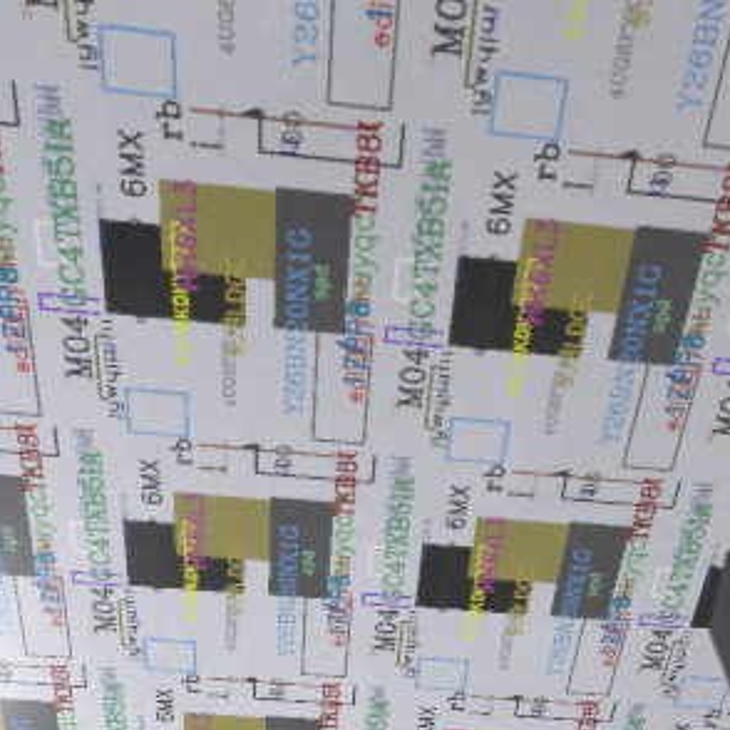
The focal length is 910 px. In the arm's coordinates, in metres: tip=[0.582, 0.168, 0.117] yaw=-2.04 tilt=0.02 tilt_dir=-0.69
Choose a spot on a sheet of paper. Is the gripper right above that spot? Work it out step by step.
Sheet of paper: pixel (368, 388)
Spot straight below the gripper: (368, 370)
Error right in the picture ≈ 0.000 m
Error up in the picture ≈ -0.004 m
Picture right, in the arm's axes = (cos(yaw), sin(yaw)) = (cos(-2.04), sin(-2.04)) = (-0.452, -0.892)
Picture up, in the arm's axes = (-sin(yaw), cos(yaw)) = (0.892, -0.452)
Move = error right × picture right + error up × picture up = 0.000 × (-0.452, -0.892) + (-0.004) × (0.892, -0.452) = (-0.004, 0.002) m
Target = tip + move = (0.582, 0.168) + (-0.004, 0.002) = (0.578, 0.170) m
Distance to move = √((-0.004)² + 0.002²) = 0.004 m
Lined up (within 0.02 m)? 0.004 < 0.02, so yes
